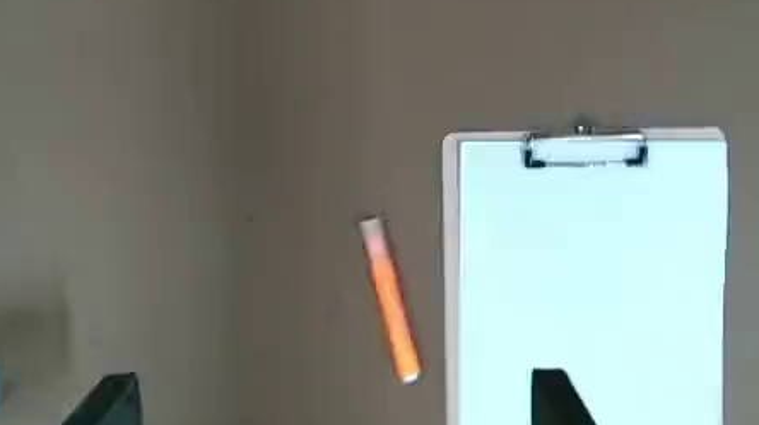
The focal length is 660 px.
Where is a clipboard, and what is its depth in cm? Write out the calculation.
Position in the image: (587, 232)
Edges: (447, 317), (722, 317)
Size in the image = 722 − 447 = 275 px
Physical size ≈ 22.0 cm
Depth = focal length × physical size ÷ size in the image = 660 × 22.0 ÷ 275 = 52.8 cm
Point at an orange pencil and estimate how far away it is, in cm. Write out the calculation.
Position in the image: (382, 267)
Edges: (369, 218), (411, 382)
Size in the image = √((411 − 369)² + (382 − 218)²) = 169 px
Physical size ≈ 13.7 cm
Depth = focal length × physical size ÷ size in the image = 660 × 13.7 ÷ 169 = 53.5 cm
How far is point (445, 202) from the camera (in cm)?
52.4
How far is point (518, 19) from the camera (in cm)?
51.7
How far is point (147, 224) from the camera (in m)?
0.528
